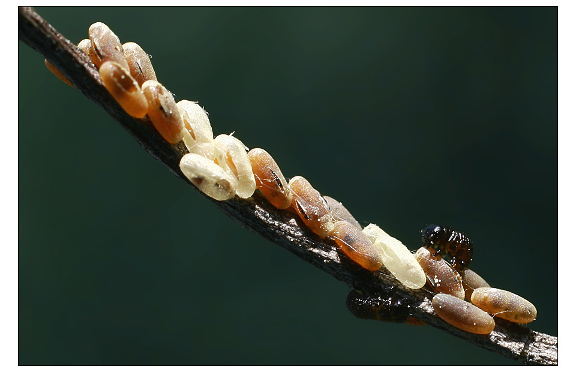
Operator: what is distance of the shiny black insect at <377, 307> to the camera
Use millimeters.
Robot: 15 mm
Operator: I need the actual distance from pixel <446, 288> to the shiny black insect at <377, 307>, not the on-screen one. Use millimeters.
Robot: 2 mm
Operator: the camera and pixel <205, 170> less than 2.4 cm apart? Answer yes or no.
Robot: Yes
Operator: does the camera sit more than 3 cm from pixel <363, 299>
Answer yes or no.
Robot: No
